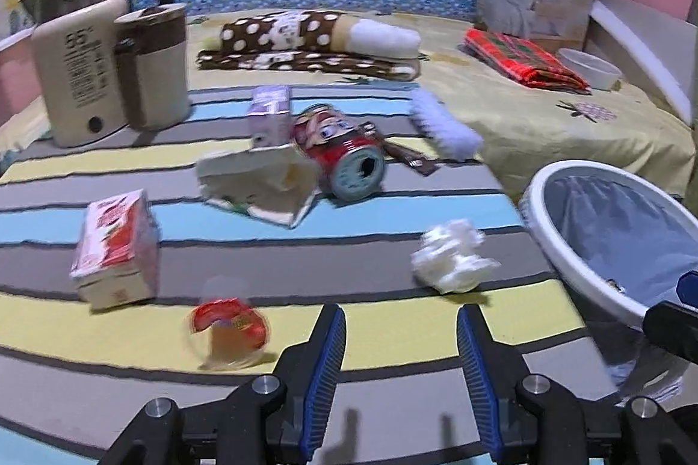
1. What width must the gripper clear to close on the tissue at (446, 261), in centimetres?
4.7
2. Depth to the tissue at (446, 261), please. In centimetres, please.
21.8
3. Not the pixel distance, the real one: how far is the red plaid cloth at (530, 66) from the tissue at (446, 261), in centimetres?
80.2
